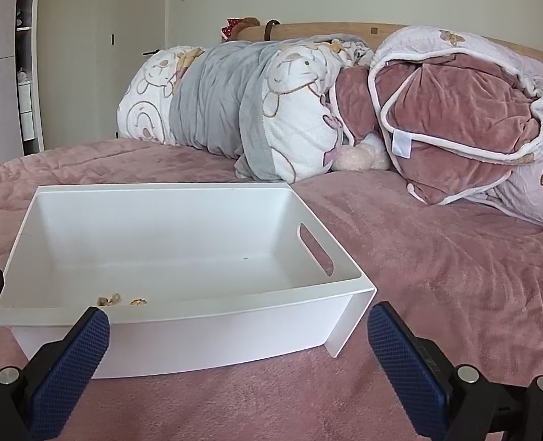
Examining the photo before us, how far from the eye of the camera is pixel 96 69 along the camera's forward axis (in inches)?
92.39

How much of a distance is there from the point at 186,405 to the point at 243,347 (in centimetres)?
7.0

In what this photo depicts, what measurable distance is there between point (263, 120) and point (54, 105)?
2390 mm

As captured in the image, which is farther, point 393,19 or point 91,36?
point 91,36

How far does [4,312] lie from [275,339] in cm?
21.6

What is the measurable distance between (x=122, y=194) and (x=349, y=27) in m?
1.303

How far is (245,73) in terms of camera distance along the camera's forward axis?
0.869m

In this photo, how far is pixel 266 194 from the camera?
37.3 cm

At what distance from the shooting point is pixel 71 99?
7.343ft

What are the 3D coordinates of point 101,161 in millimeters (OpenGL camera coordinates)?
(-536, 190, -905)

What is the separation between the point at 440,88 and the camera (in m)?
0.639

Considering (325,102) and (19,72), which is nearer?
(325,102)

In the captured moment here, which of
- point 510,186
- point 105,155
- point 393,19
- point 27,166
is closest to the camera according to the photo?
point 510,186

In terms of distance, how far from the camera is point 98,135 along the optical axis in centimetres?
260.9

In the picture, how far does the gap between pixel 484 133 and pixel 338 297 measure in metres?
0.593

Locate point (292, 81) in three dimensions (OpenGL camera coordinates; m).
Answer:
(0.050, 0.305, -0.658)

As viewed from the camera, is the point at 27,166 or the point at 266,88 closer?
the point at 266,88

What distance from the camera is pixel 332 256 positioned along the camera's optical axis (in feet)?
1.013

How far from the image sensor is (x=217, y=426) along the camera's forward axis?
213 millimetres

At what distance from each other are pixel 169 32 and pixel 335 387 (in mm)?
2302

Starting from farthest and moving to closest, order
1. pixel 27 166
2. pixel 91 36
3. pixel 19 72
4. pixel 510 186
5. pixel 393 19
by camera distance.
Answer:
pixel 91 36, pixel 19 72, pixel 393 19, pixel 27 166, pixel 510 186

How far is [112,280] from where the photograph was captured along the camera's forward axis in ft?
1.057

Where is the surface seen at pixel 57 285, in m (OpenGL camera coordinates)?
(-0.232, -0.073, -0.289)
